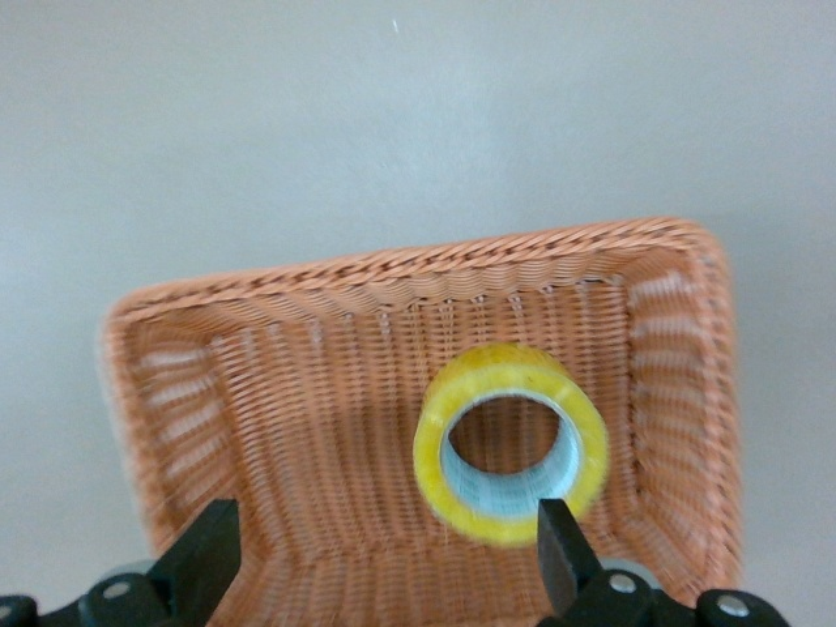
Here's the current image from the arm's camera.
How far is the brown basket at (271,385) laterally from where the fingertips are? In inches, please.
3.6 inches left to line up with the brown basket.
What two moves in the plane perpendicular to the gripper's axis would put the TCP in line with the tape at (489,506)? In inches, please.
The sideways and vertical offset from the gripper's axis to the tape at (489,506) is 2.0 inches right and 2.6 inches down.
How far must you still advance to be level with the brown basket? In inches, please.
7.0 inches.
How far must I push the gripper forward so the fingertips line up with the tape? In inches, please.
It's 5.5 inches.
